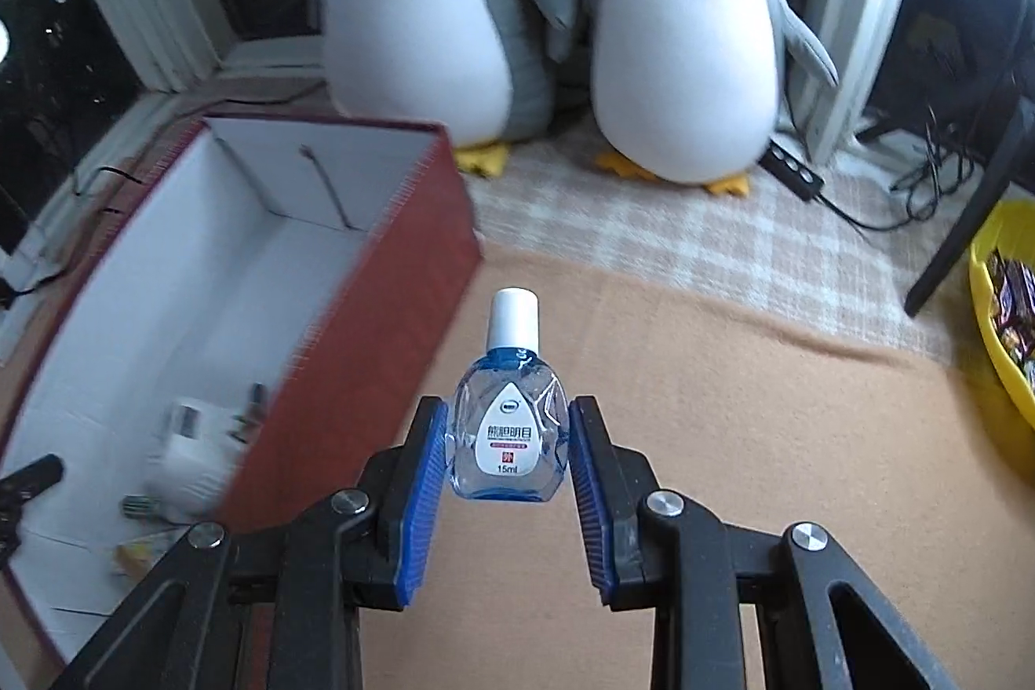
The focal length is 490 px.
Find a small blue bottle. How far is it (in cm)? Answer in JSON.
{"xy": [510, 412], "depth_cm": 11.5}
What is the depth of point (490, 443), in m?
0.113
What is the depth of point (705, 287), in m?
0.268
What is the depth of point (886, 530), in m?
0.170
